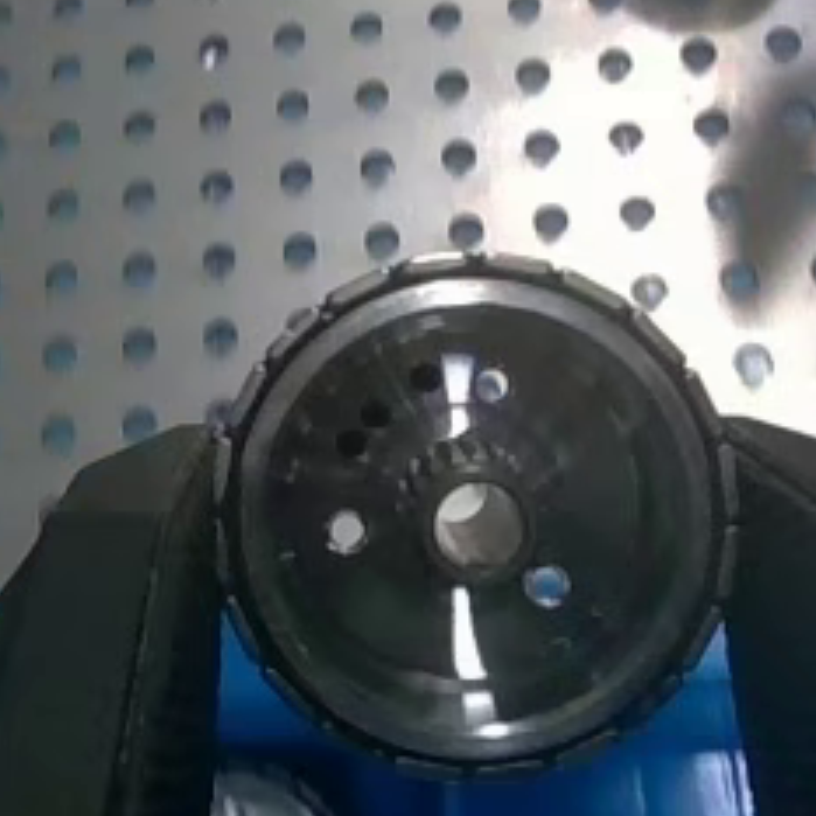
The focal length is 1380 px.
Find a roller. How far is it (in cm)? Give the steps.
Pixel: (471, 520)
Opposite edges: (476, 257), (476, 775)
Size in the image = 775 − 257 = 518 px
True size ≈ 3.7 cm
Distance = focal length × true size ÷ size in the image = 1380 × 3.7 ÷ 518 = 9.9 cm
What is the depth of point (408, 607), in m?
0.100
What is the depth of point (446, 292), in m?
0.099
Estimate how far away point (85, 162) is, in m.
0.267
